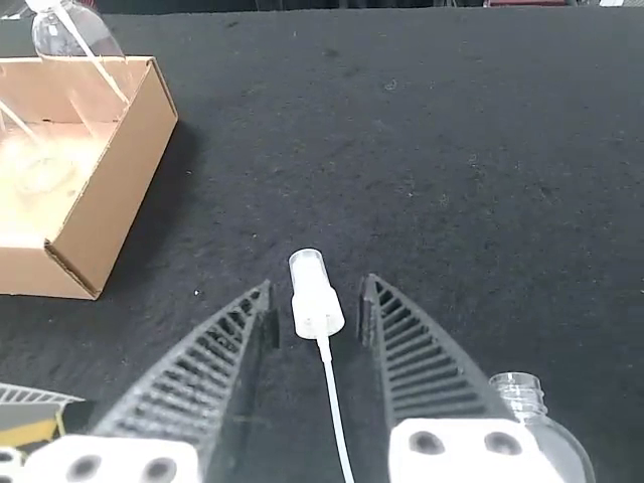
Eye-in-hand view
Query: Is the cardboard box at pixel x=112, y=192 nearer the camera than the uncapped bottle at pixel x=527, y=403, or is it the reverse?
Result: The uncapped bottle
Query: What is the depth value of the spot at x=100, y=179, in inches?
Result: 9.5 inches
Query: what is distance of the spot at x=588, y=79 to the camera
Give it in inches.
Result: 12.1 inches
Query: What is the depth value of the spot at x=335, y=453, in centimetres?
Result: 19.0 centimetres
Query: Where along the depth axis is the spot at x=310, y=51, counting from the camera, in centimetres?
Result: 36.3 centimetres
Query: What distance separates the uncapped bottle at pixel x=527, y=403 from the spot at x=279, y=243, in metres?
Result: 0.144 metres
